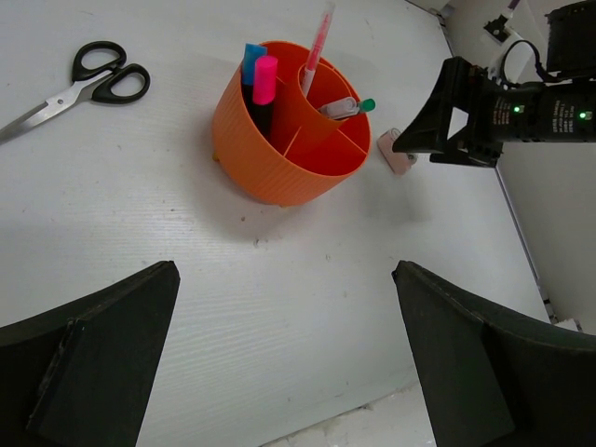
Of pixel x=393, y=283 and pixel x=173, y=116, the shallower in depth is pixel x=173, y=116.
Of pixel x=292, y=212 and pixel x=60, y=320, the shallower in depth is pixel x=60, y=320.
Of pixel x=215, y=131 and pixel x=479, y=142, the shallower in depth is pixel x=215, y=131.
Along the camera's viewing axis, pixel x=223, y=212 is 14.3 inches out.
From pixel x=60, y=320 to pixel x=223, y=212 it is 11.1 inches.
